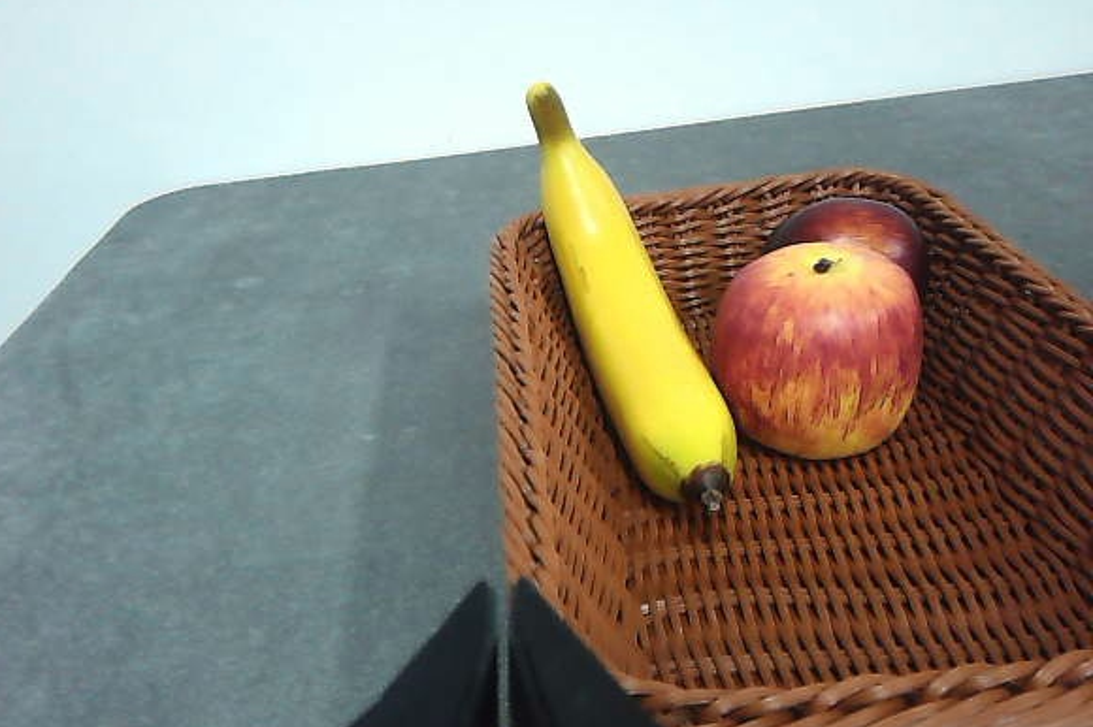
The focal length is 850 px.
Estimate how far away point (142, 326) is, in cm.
49.1
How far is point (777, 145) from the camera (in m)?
0.636
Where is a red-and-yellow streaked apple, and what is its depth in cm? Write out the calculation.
Location: (815, 347)
Opposite edges: (815, 243), (815, 458)
Apparent size = 458 - 243 = 215 px
Physical size ≈ 7.5 cm
Depth = focal length · physical size / apparent size = 850 · 7.5 / 215 = 29.7 cm
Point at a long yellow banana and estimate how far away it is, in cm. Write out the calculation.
Location: (632, 324)
Opposite edges: (573, 323), (658, 280)
Apparent size = √((658 - 573)² + (323 - 280)²) = 95 px
Physical size ≈ 3.7 cm
Depth = focal length · physical size / apparent size = 850 · 3.7 / 95 = 33.1 cm
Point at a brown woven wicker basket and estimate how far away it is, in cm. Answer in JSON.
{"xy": [792, 720], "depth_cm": 17.0}
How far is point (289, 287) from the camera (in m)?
0.516
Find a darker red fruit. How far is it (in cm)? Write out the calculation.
Location: (852, 228)
Opposite edges: (794, 215), (924, 254)
Apparent size = √((924 - 794)² + (254 - 215)²) = 136 px
Physical size ≈ 5.0 cm
Depth = focal length · physical size / apparent size = 850 · 5.0 / 136 = 31.2 cm
